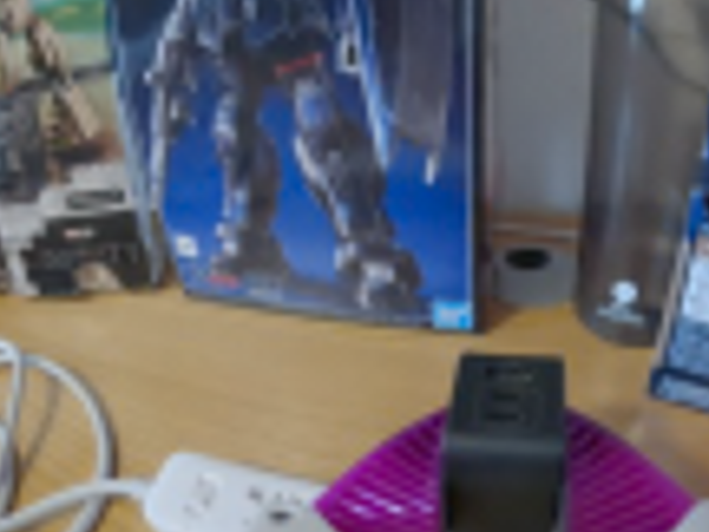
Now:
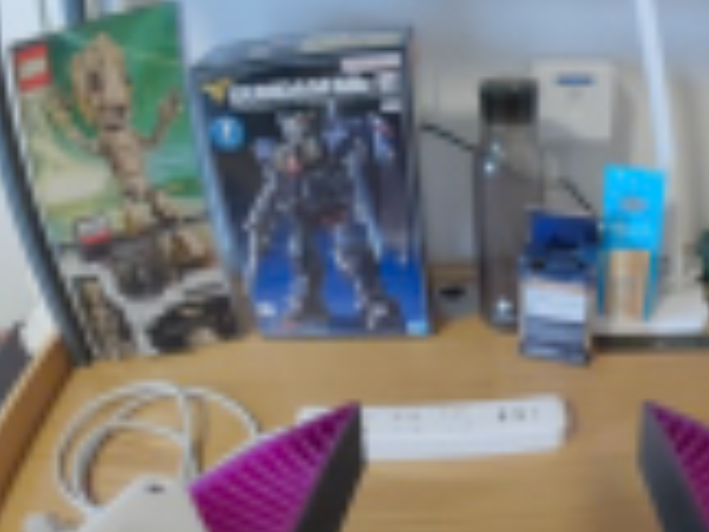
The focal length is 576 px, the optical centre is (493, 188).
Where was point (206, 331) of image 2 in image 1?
[103, 270]
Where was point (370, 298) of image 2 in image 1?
[364, 248]
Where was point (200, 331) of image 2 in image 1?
[94, 268]
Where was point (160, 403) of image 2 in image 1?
[0, 374]
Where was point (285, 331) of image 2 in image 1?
[217, 289]
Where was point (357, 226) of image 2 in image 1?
[344, 86]
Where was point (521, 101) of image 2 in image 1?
out of view
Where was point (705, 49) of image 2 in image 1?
out of view
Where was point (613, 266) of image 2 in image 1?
out of view
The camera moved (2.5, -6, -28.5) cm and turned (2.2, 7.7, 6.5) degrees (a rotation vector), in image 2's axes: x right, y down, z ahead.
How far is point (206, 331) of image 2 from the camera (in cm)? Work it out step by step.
Same point in image 1: (103, 270)
Lens distortion: too large to triangulate
Depth by eye ≈ 55.6 cm
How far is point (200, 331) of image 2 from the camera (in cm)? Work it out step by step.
Same point in image 1: (94, 268)
Lens distortion: too large to triangulate
Depth by eye ≈ 55.2 cm
